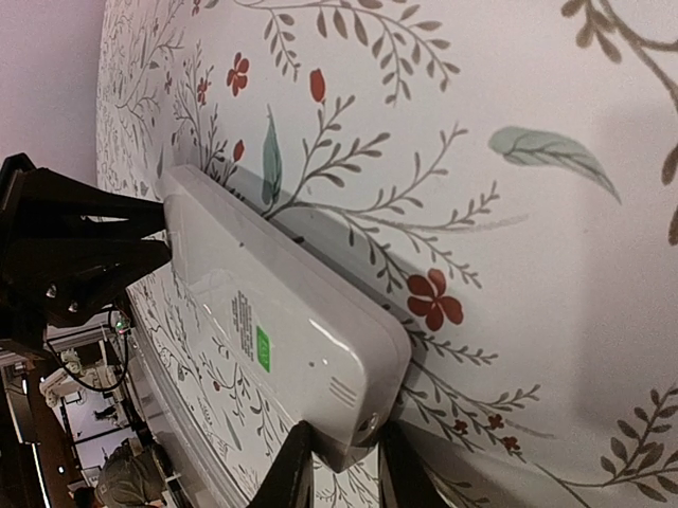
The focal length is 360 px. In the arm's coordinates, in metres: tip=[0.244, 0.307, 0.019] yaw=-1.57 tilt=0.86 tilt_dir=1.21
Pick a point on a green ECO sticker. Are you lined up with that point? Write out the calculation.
Green ECO sticker: pixel (262, 339)
Going straight down, the gripper lands at: (345, 438)
Gap right in the image ≈ -0.023 m
Gap up in the image ≈ 0.028 m
Image right, in the arm's axes = (cos(yaw), sin(yaw)) = (cos(-1.57), sin(-1.57)) = (0.001, -1.000)
Image up, in the arm's axes = (-sin(yaw), cos(yaw)) = (1.000, 0.001)
Move = gap right × image right + gap up × image up = -0.023 × (0.001, -1.000) + 0.028 × (1.000, 0.001) = (0.028, 0.023) m
New position = tip + move = (0.244, 0.307) + (0.028, 0.023) = (0.272, 0.330) m
Distance to move = √(0.028² + 0.023²) = 0.036 m
Lined up (within 0.02 m)? 0.036 ≥ 0.02, so no
